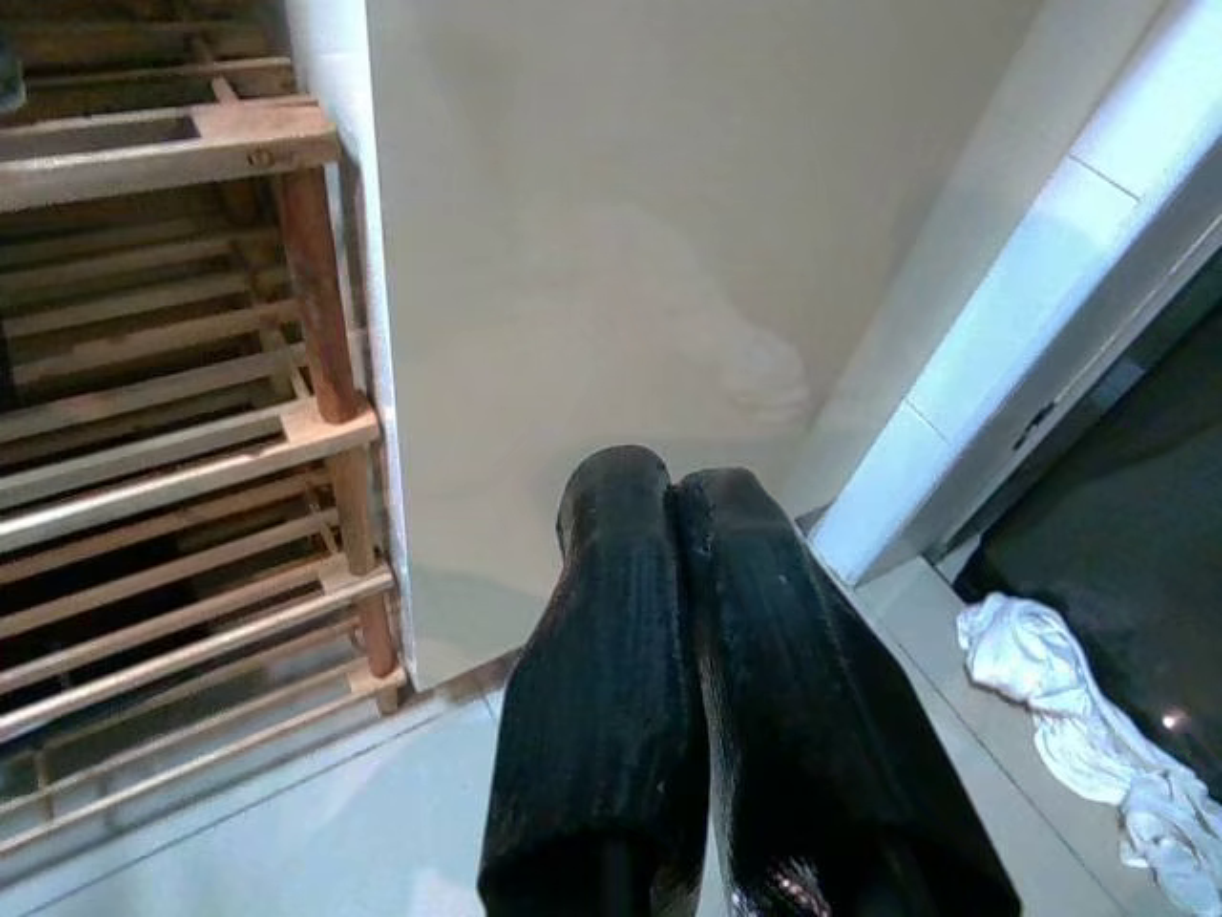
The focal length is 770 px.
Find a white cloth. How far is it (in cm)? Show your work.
Position in the image: (1074, 726)
Edge pixels: (1064, 786), (1135, 726)
Size in the image = sqrt((1135 - 1064)**2 + (786 - 726)**2) = 93 px
True size ~ 11.9 cm
Depth = focal length * true size / size in the image = 770 * 11.9 / 93 = 98.5 cm
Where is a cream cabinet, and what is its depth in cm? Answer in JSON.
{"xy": [631, 287], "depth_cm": 46.9}
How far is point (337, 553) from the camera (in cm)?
64.6
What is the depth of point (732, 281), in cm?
52.2
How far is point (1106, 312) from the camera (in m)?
0.721
